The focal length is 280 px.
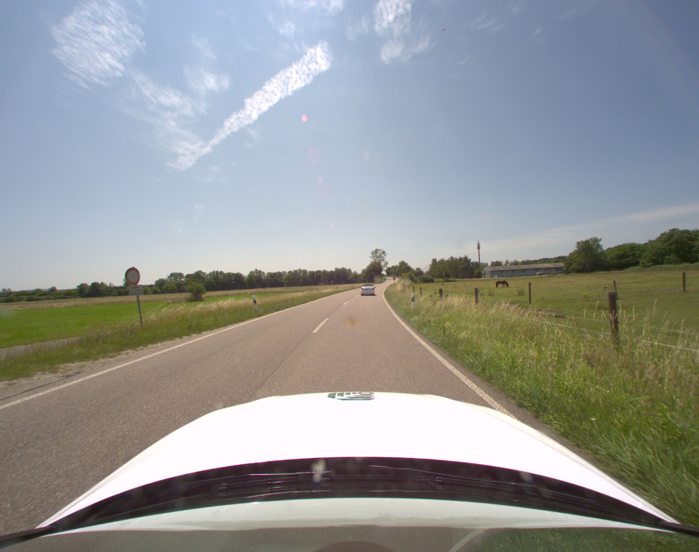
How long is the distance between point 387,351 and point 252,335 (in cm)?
447

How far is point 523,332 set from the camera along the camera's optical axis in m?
7.18

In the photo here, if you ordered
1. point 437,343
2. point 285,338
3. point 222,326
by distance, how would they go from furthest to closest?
point 222,326 > point 285,338 > point 437,343

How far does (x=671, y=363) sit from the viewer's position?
3.95 meters

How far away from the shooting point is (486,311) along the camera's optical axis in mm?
10062

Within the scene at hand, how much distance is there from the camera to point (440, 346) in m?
6.93

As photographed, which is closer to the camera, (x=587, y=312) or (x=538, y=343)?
(x=538, y=343)

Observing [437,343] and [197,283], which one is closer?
[437,343]

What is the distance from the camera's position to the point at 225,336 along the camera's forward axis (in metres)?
8.79

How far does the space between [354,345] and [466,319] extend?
13.5 ft

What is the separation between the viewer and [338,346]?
6969 mm

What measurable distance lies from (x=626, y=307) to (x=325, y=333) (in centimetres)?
1623

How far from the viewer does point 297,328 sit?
32.9 feet

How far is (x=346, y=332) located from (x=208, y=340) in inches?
160

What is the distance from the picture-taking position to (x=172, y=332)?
916cm

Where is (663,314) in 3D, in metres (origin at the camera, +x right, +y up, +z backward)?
(13.15, -1.61, -12.04)

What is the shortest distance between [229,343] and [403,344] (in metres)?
4.60

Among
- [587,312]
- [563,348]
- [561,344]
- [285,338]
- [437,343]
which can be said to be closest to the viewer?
[563,348]

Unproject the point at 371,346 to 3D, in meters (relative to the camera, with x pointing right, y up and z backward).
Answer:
(0.54, -1.72, -6.96)

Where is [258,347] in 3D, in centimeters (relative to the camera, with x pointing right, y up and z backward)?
(-228, -176, -705)

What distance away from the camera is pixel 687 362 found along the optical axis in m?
3.68

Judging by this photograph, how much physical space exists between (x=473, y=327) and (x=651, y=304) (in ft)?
49.4

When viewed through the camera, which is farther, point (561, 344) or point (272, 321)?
point (272, 321)
